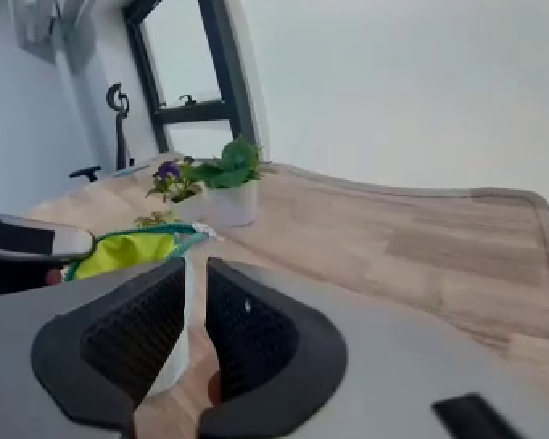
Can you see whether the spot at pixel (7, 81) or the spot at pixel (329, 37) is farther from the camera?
The spot at pixel (7, 81)

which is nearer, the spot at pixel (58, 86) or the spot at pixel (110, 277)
The spot at pixel (110, 277)

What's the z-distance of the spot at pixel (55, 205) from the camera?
Approx. 71.2 centimetres

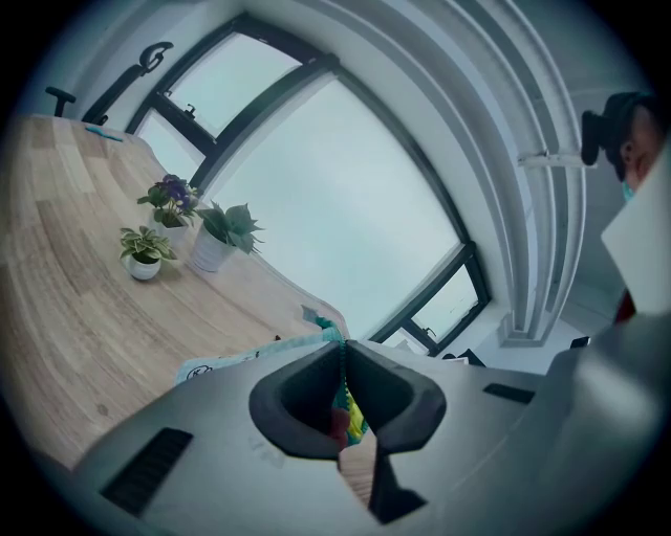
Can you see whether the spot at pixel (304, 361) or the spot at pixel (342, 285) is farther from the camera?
The spot at pixel (342, 285)

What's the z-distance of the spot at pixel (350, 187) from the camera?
Approx. 89.2 centimetres

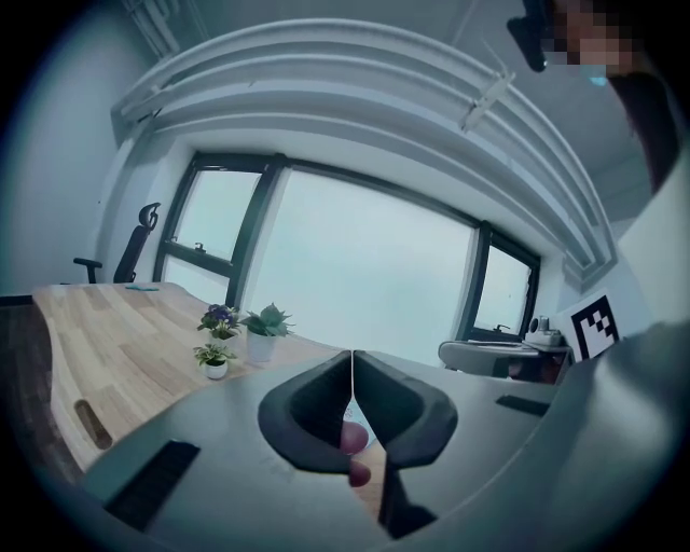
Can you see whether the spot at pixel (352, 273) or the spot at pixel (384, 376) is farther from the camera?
The spot at pixel (352, 273)

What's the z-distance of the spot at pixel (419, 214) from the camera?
Approx. 110.6 centimetres

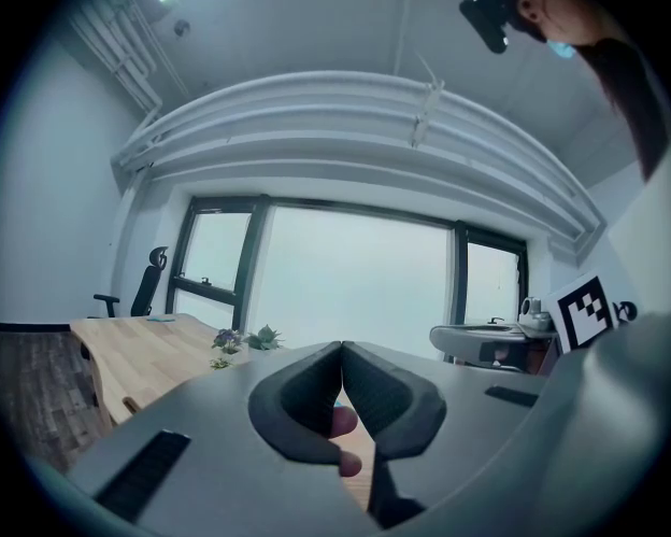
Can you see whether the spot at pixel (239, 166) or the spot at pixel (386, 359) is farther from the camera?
The spot at pixel (239, 166)

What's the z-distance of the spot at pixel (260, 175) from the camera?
Approx. 99.2 centimetres

